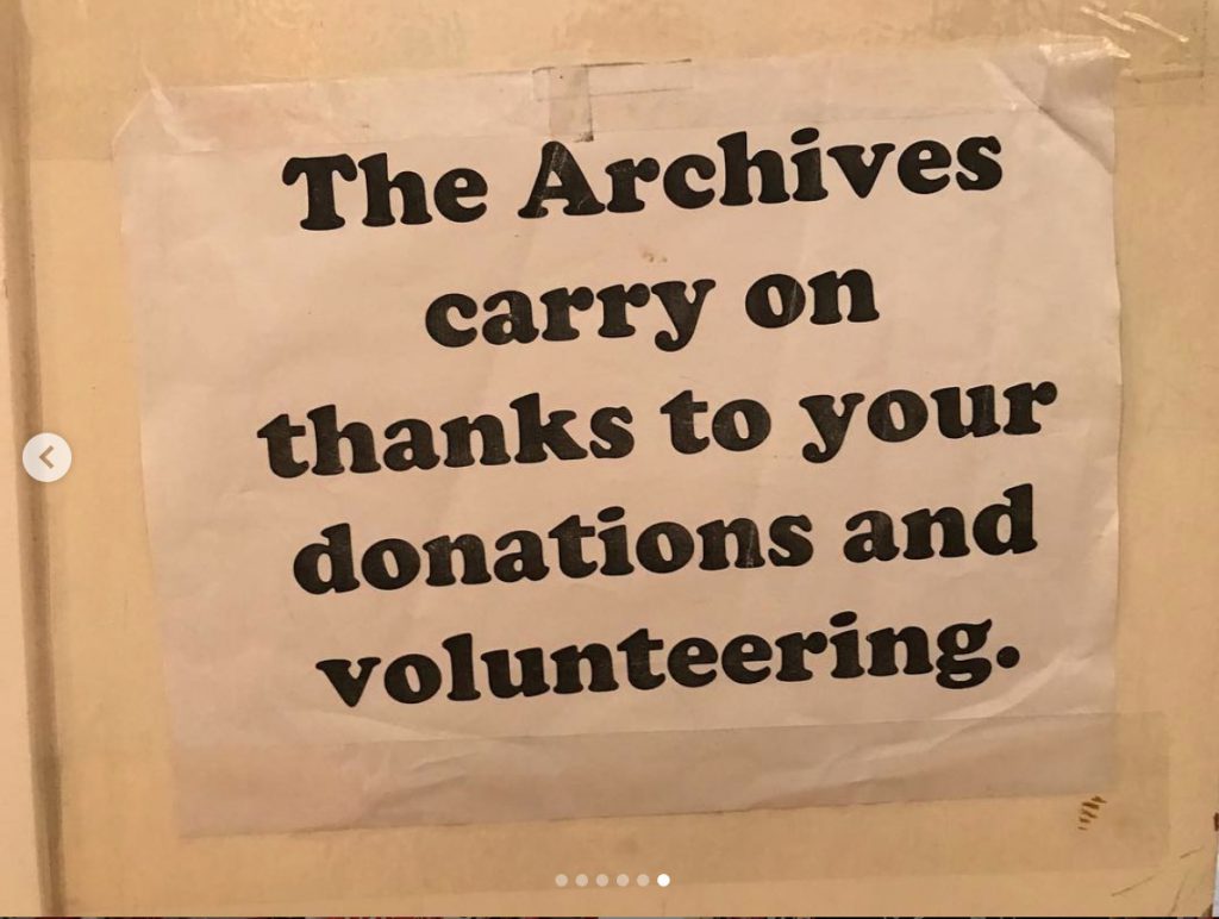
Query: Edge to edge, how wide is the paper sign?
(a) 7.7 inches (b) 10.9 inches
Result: (b) 10.9 inches
